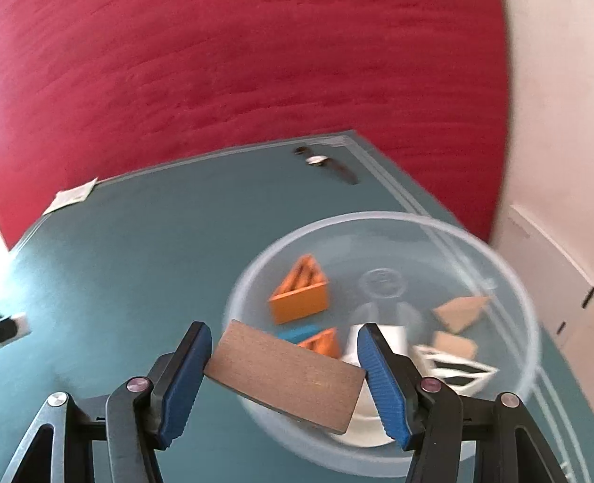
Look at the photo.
> Can you tell how far the flat brown wooden block located at (x=286, y=377) is from the camera? A rough figure will do. Reply in plain English.
Around 10 cm.
> Say the depth of pixel (x=495, y=337). A rough figure will do. Reply in plain English.
Depth: 18 cm.
> What's the depth to pixel (x=122, y=333)? A rough figure will do. Reply in plain English.
Somewhere near 22 cm.
> Based on this photo, what's the distance between pixel (x=391, y=183) and the flat brown wooden block located at (x=286, y=377)? A rough figure will do. Reply in plain English.
I'd say 36 cm.
> how far is it pixel (x=435, y=208) to pixel (x=150, y=45)
A rough figure will do. Reply in plain English.
Approximately 64 cm.
> Along the camera's optical axis, how much farther is pixel (x=323, y=97) than pixel (x=99, y=304)? A rough figure will do. Reply in plain English.
Pixel (x=323, y=97) is farther by 33 cm.
> What's the z-distance of pixel (x=150, y=45) from the camera? A rough figure will do. Reply in plain English.
I'd estimate 47 cm.
